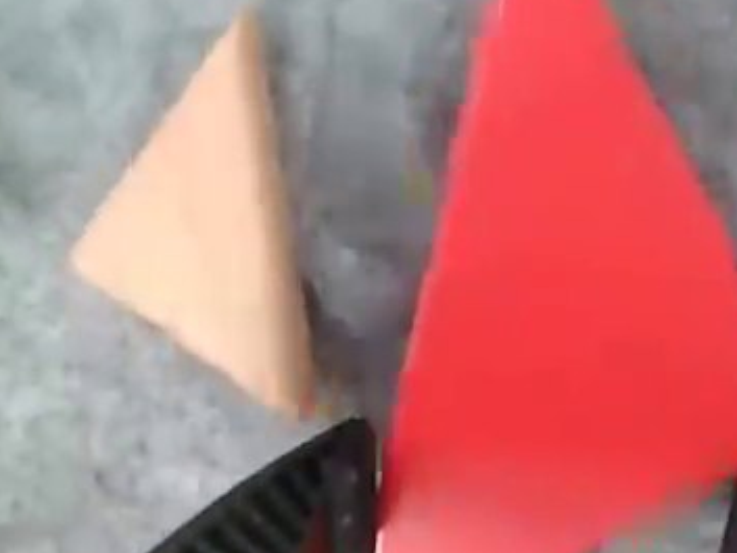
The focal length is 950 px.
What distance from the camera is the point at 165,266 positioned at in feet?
0.390

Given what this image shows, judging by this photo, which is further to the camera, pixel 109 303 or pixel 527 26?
pixel 109 303

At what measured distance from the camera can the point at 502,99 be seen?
103 millimetres

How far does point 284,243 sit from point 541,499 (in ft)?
0.147

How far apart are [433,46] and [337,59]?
0.037ft

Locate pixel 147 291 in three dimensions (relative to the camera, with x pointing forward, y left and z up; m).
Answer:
(0.121, 0.028, -0.002)

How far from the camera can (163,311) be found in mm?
121

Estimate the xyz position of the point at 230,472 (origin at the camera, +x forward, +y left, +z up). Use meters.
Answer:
(0.130, 0.019, -0.027)

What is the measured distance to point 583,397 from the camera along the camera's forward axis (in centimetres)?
11.1

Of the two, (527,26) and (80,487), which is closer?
(527,26)

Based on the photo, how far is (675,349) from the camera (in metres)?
0.109

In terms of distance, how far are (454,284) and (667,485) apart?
3.6 cm

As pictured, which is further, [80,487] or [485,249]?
[80,487]

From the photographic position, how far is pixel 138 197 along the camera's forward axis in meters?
0.118

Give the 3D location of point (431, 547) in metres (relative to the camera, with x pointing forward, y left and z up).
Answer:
(0.120, -0.008, -0.034)

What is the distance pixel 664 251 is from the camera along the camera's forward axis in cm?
10.6

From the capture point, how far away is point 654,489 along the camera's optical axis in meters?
0.114

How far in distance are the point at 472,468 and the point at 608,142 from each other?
0.139 feet

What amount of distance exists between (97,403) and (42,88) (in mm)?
41

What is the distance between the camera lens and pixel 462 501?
0.117 m
